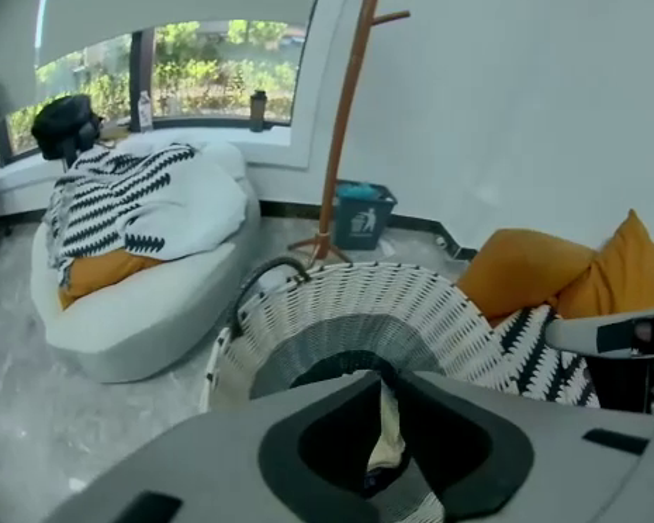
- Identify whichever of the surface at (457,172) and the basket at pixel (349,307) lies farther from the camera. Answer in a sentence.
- Between the surface at (457,172) and the basket at pixel (349,307), the greater distance from the camera belongs to the surface at (457,172).
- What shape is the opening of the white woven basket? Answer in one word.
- Round
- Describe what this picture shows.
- A gripper reaches over a white woven basket in a room with a white padded seat, a wooden stand, a small bin, orange cushions and a window looking out on greenery.
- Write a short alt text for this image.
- A robot gripper held over a white woven basket in a bright room.
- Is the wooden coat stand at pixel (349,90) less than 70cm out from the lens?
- Yes.
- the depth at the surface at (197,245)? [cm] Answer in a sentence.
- The surface at (197,245) is at a depth of 51.2cm.
